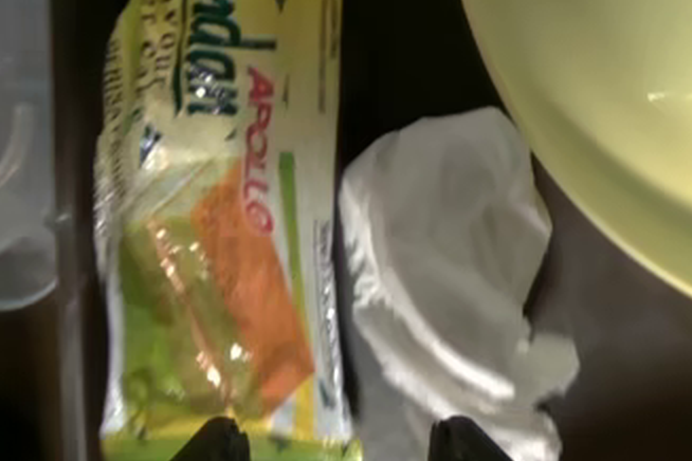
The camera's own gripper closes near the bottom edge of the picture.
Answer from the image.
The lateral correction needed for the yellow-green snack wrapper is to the left.
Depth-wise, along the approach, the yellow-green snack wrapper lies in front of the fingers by 5.7 centimeters.
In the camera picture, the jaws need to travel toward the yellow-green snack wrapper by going up.
